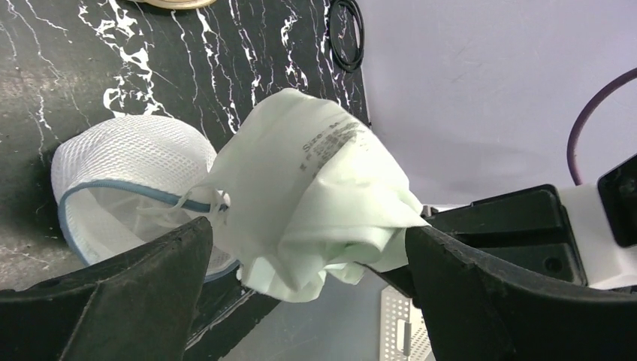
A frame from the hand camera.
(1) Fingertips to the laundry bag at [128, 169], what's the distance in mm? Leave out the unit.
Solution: 140
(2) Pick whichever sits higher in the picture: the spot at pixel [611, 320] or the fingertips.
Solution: the fingertips
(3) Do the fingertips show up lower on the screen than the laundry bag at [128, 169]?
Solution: yes
